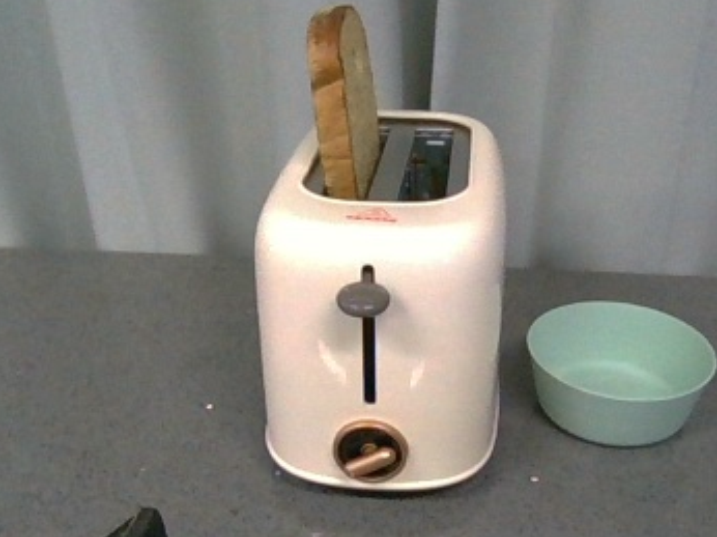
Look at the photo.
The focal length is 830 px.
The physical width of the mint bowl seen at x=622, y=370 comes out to 11 centimetres.
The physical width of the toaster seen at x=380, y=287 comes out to 12 centimetres.
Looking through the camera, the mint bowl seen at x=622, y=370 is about 58 centimetres away.
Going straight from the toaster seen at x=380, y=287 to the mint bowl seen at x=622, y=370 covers 26 centimetres.
